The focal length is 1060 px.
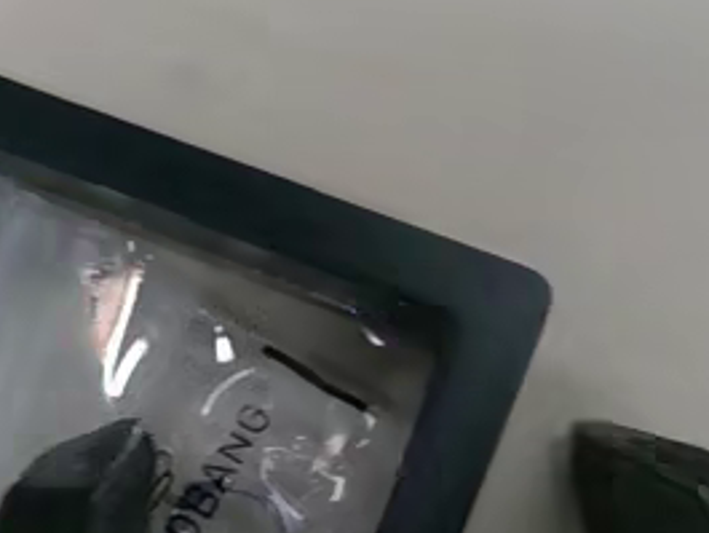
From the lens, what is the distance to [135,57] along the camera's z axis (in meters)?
0.121

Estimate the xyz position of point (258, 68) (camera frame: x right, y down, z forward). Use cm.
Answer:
(-1.1, -2.2, 12.0)

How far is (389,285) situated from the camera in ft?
0.310

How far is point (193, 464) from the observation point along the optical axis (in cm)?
10.3

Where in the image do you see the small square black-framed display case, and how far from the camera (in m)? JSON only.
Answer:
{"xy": [212, 199], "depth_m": 0.098}

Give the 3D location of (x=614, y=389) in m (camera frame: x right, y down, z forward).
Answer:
(0.026, 0.012, 0.107)

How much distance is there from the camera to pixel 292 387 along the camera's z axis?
104 millimetres

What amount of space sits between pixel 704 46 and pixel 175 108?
5.8 centimetres

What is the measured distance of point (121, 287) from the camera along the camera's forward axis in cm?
10.8

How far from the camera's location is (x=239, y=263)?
0.103m

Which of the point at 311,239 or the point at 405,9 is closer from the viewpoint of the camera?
the point at 311,239

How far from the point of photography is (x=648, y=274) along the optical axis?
11.0 centimetres

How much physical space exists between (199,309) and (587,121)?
4.6 centimetres

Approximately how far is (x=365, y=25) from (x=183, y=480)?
0.177ft

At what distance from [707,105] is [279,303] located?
50 mm

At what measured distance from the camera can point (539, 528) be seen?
0.339ft
